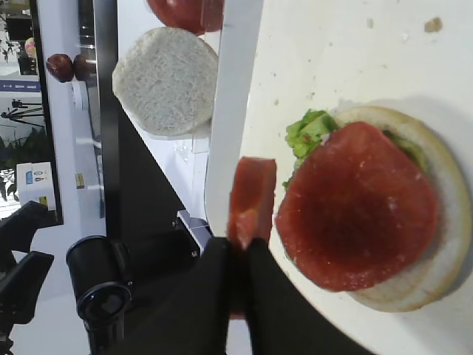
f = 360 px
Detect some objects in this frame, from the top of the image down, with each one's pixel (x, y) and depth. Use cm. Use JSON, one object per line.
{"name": "red tomato", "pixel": [198, 17], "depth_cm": 26.2}
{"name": "white cutting board", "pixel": [414, 58], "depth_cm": 15.0}
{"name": "round bread slice", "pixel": [166, 81], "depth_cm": 27.9}
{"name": "white box", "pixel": [34, 180], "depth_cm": 175.9}
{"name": "round bread slice", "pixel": [426, 281], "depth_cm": 14.1}

